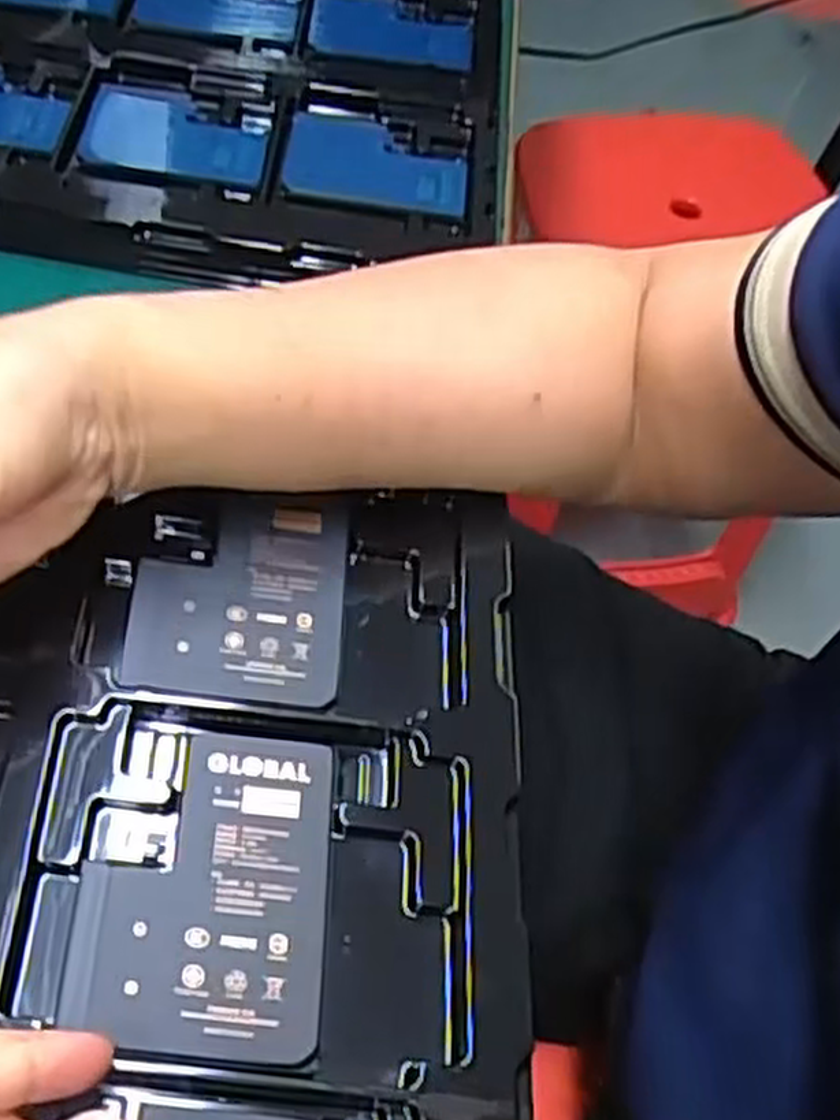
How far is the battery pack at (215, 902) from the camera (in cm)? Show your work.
Edges: (194, 734), (192, 1063)
True size ≈ 9.0 cm
Apparent size = √((194 − 192)² + (1063 − 734)²) = 329 px
Focal length ≈ 1070 px
Depth = focal length × true size ÷ apparent size = 1070 × 9.0 ÷ 329 = 29.3 cm
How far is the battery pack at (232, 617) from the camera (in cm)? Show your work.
Edges: (128, 606), (343, 606)
True size ≈ 6.9 cm
Apparent size = 343 − 128 = 215 px
Depth = focal length × true size ÷ apparent size = 1070 × 6.9 ÷ 215 = 34.3 cm
